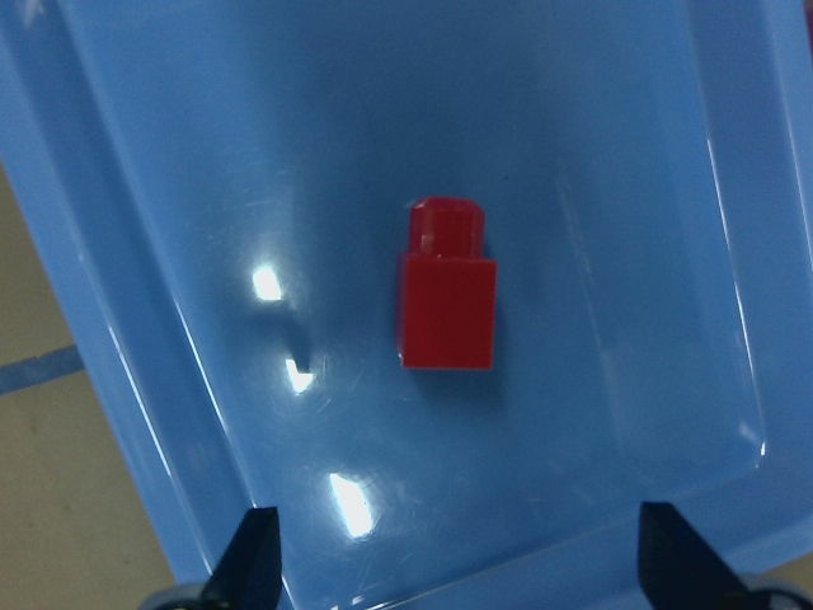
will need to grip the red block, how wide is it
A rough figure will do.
roughly 3 cm
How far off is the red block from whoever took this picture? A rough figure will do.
roughly 20 cm
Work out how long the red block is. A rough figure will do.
roughly 6 cm
